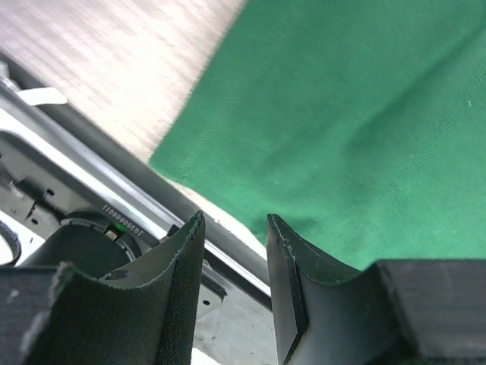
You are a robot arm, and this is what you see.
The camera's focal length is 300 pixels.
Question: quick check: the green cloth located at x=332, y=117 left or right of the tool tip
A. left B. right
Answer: B

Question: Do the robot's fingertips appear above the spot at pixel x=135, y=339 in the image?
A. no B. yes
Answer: B

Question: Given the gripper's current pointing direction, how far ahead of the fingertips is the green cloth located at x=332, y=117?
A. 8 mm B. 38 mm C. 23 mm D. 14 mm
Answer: B

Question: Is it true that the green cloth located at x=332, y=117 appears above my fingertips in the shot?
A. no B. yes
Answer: B

